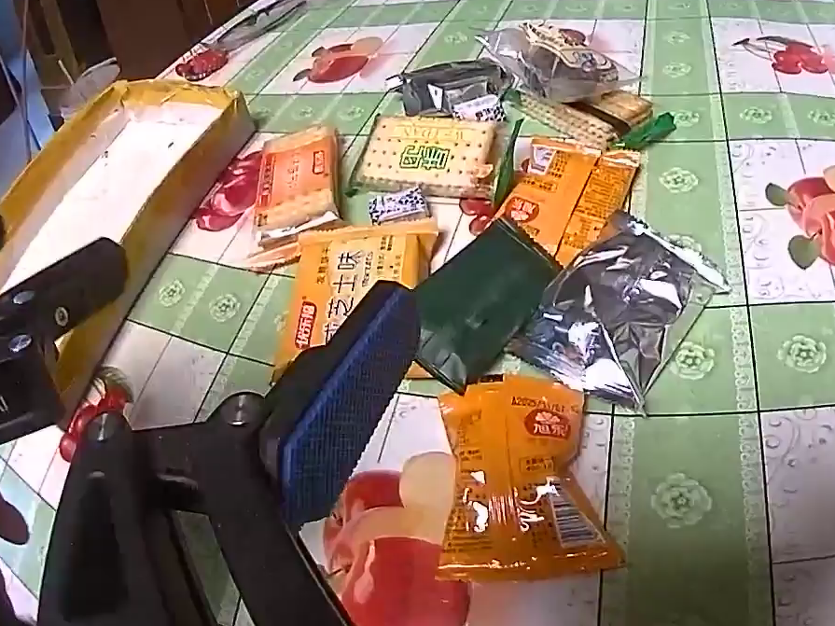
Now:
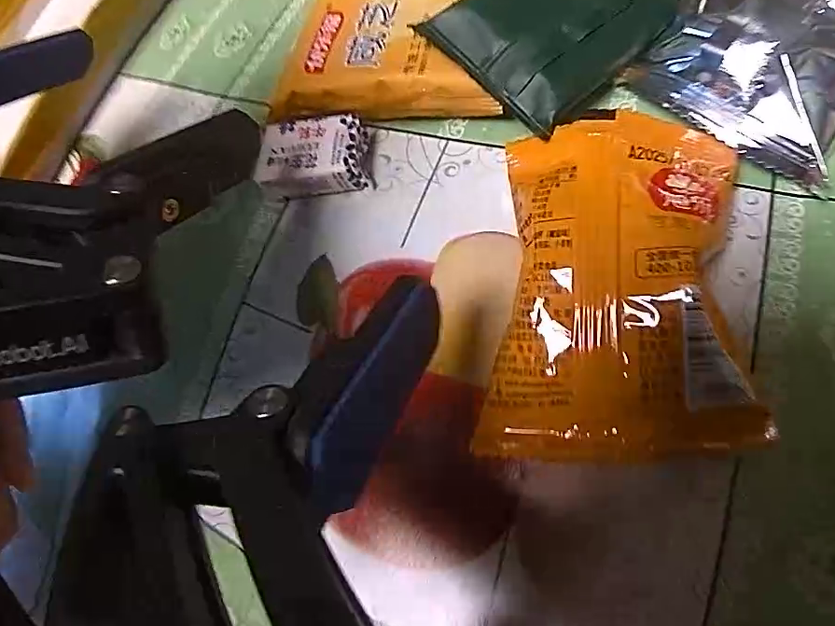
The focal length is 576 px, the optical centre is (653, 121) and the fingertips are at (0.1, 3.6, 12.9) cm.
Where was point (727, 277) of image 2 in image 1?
[585, 470]
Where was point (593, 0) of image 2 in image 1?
[485, 297]
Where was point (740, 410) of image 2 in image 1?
[594, 546]
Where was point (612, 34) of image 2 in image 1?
[499, 319]
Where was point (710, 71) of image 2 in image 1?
[562, 342]
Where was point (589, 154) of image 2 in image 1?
[487, 404]
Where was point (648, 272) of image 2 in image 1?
[527, 471]
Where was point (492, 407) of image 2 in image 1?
[446, 553]
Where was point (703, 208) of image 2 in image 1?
[559, 431]
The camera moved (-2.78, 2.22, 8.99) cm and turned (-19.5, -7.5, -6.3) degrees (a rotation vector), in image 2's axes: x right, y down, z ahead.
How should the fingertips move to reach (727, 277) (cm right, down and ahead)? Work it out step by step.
In image 1: (585, 470)
Lens distortion: too large to triangulate
Depth ≈ 13.9 cm
Right of the camera = (x − centre x) × depth / focal length = (727 − 653) × 13.9 / 576 = 1.8 cm
Down from the camera = (y − centre y) × depth / focal length = (277 − 121) × 13.9 / 576 = 3.8 cm
Offset = (right, down, depth) − fingertips = (1.8, 3.8, 13.9) − (0.1, 3.6, 12.9) = (1.7, 0.2, 1.0) cm
Between the fingers? maybe
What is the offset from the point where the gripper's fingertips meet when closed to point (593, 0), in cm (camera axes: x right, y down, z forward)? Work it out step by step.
In image 1: (485, 297)
Lens distortion: too large to triangulate
Depth ≈ 17.3 cm
Right of the camera = (x − centre x) × depth / focal length = (593 − 653) × 17.3 / 576 = -1.8 cm
Down from the camera = (y − centre y) × depth / focal length = (0 − 121) × 17.3 / 576 = -3.6 cm
Offset = (right, down, depth) − fingertips = (-1.8, -3.6, 17.3) − (0.1, 3.6, 12.9) = (-1.9, -7.2, 4.4) cm
Between the fingers? no
